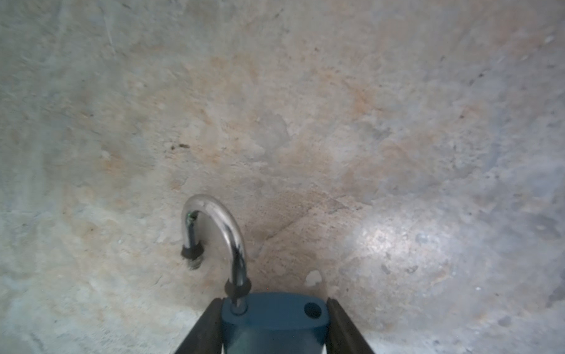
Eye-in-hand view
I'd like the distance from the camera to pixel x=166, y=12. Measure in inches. Its depth is about 3 in.
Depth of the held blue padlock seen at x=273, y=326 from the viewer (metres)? It's 0.08 m away.
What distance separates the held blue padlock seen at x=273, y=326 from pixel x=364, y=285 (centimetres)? About 5 cm apart.
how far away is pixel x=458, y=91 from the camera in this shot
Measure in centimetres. About 8 cm from the camera.
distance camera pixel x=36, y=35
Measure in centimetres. It's about 9 cm away.
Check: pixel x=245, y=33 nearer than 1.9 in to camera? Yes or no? no
